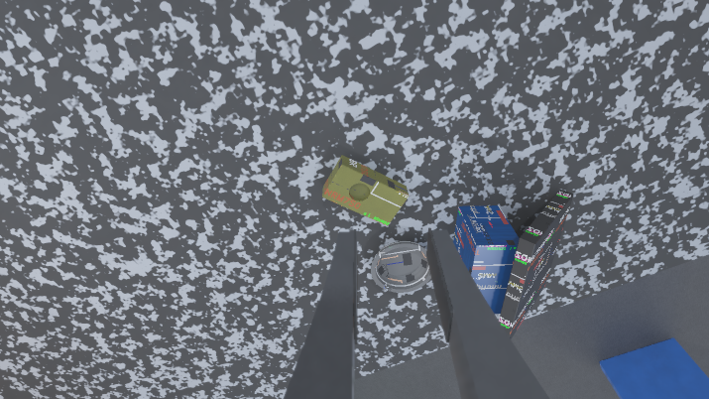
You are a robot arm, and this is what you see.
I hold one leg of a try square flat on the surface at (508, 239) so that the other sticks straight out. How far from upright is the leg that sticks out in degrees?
89 deg
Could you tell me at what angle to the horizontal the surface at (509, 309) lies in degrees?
43 deg
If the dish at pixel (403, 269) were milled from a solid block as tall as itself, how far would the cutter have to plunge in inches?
0.4 inches
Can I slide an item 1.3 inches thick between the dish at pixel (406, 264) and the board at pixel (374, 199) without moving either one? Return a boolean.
false
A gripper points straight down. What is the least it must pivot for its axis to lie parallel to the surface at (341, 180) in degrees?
90 deg
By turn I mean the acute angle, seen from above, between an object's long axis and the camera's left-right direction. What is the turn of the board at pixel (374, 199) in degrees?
29 deg
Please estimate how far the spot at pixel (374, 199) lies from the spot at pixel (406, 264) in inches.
3.5 inches
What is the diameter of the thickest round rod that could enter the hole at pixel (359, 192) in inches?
0.7 inches
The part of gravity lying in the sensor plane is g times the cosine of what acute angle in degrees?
58 deg
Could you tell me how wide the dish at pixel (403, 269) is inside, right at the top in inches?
2.0 inches
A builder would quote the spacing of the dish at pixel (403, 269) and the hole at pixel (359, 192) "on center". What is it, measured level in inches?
3.6 inches
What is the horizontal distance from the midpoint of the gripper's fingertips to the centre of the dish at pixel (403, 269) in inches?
6.3 inches
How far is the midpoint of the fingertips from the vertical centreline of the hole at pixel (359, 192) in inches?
2.9 inches
